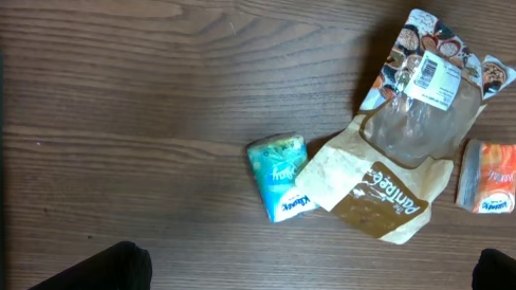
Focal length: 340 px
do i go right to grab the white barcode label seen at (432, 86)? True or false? true
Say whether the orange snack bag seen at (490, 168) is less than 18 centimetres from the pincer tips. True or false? false
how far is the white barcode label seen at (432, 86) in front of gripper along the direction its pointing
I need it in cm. around 21.6 centimetres
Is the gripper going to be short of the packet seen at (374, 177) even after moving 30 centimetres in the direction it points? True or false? false
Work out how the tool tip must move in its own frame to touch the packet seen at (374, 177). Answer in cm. right by 5.8 centimetres, down by 9.0 centimetres, forward by 19.0 centimetres
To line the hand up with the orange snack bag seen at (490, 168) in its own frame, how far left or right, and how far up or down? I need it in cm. right by 18.4 centimetres, down by 10.6 centimetres
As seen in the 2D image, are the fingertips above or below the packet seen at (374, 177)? below
